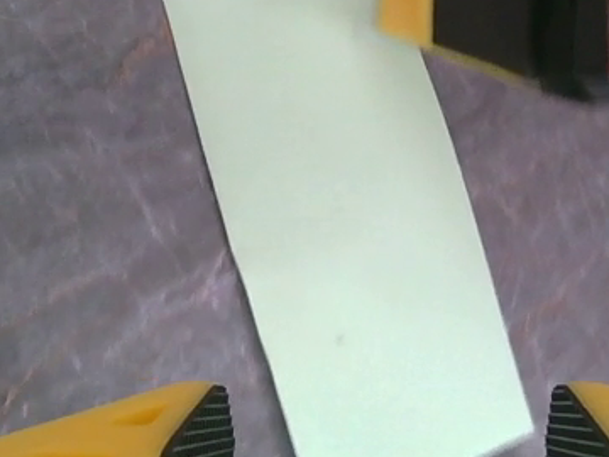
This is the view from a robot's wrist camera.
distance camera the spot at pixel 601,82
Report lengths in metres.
The spot at pixel 601,82 has a depth from the camera of 0.164 m.
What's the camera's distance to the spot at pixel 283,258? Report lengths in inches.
Relative to the camera, the spot at pixel 283,258 sits at a depth of 9.0 in.
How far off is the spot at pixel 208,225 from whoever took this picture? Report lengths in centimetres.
From the viewpoint of this photo, the spot at pixel 208,225 is 22.0 cm away.
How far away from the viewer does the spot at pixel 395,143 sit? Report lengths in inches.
From the viewpoint of this photo, the spot at pixel 395,143 is 10.1 in away.
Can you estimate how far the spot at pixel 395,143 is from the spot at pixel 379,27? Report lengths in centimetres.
The 3D distance between the spot at pixel 379,27 and the spot at pixel 395,143 comes to 4.9 cm.
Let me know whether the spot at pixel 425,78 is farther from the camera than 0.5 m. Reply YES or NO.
NO
